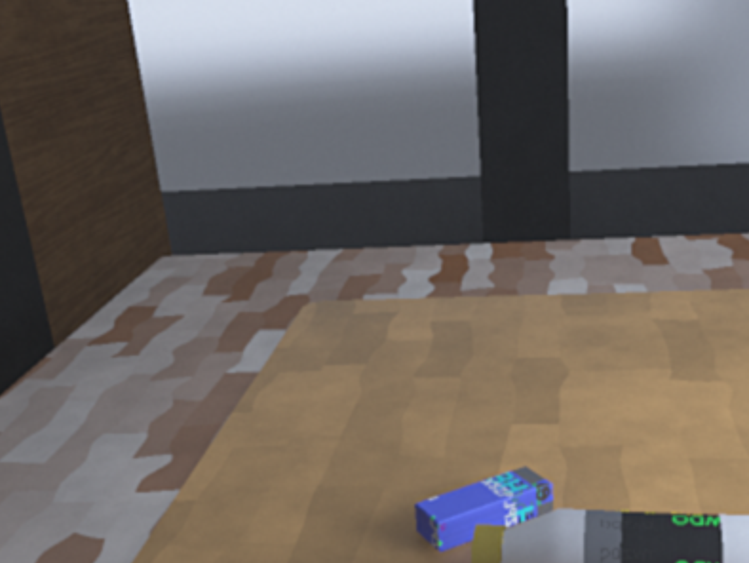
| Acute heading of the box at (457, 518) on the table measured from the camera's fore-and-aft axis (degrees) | 65 |
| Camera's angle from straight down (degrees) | 72 |
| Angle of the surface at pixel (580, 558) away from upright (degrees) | 38 |
